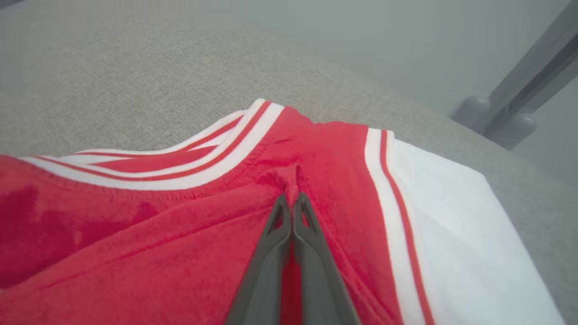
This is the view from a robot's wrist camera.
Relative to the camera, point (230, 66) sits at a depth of 208 millimeters.
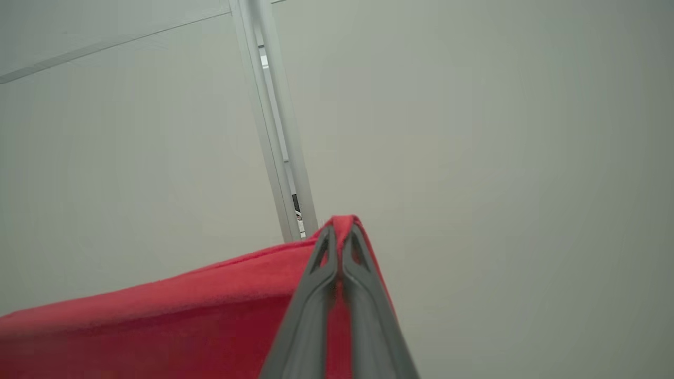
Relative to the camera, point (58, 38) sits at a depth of 521 millimeters.
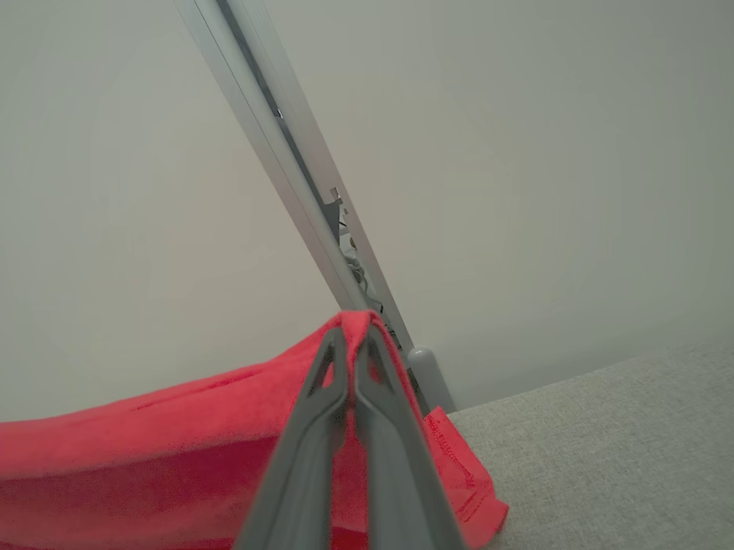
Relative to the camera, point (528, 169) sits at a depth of 446 millimeters.
